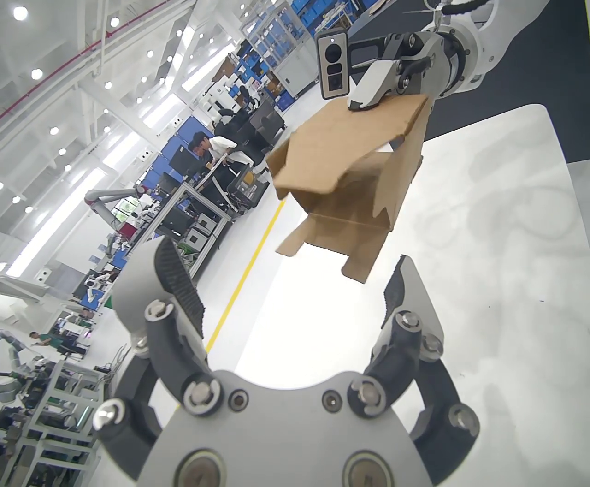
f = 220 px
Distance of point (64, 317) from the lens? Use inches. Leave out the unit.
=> 200.9
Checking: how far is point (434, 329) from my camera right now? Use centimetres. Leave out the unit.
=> 8.7
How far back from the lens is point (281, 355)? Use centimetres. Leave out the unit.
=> 47.5
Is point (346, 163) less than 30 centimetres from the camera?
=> Yes
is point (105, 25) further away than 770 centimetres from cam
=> No
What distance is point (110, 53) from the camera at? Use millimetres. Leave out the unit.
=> 4043
